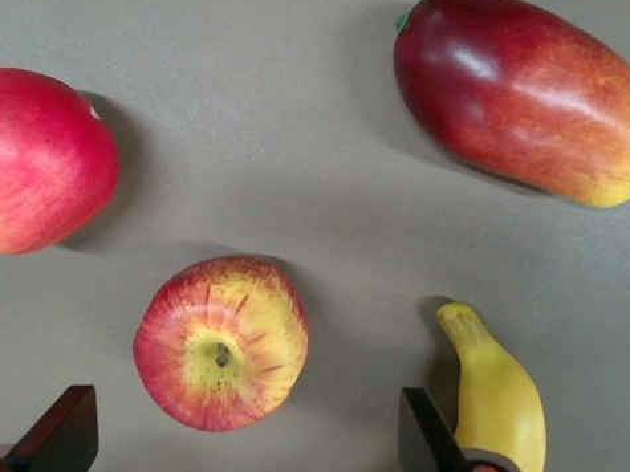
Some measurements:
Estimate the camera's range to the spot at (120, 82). 24.7 centimeters.
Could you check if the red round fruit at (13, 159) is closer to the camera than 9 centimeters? No.
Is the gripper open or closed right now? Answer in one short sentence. The gripper is open.
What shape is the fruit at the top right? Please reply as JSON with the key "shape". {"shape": "oval"}
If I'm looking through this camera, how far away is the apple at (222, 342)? 20.7 centimeters.
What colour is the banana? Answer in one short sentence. The banana is yellow.
